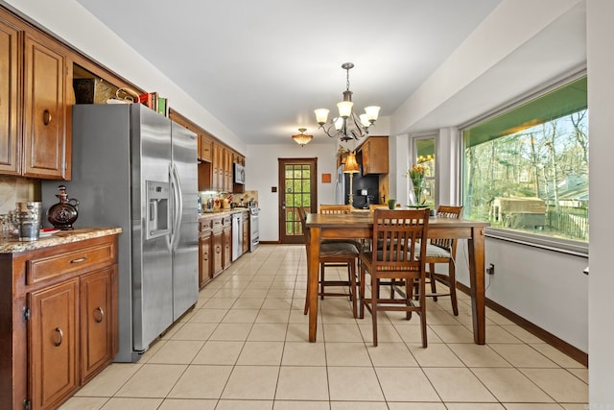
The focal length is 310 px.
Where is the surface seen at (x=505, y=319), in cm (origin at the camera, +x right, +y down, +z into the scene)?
(180, 104, 286)

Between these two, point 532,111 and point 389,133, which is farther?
point 389,133

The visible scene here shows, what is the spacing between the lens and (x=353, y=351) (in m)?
2.24

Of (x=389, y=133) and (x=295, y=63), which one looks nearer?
(x=295, y=63)

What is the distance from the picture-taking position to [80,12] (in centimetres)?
218

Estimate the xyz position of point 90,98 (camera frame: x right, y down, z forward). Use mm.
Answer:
(-1561, -768, 2270)

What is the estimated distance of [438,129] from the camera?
4363 millimetres

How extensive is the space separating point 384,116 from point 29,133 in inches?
178

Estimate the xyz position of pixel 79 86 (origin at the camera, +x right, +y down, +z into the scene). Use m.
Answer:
(-1.66, -0.86, 2.30)

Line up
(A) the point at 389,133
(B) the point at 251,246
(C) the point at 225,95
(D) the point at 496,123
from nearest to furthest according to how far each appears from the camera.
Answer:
(D) the point at 496,123 → (C) the point at 225,95 → (A) the point at 389,133 → (B) the point at 251,246

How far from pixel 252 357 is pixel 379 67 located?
115 inches

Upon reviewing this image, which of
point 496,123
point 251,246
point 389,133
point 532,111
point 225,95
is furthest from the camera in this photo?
point 251,246

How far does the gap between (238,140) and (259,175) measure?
1.12 meters

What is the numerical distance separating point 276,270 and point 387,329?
2.49 metres

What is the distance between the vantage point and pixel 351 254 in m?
2.86

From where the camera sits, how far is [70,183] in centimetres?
210

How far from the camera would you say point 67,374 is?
1667 mm

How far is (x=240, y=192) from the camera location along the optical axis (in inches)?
287

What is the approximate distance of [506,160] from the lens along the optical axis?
3.24 meters

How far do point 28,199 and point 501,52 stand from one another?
3.38 meters

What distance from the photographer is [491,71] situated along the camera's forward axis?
2.45m

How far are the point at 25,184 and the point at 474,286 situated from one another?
10.5 feet
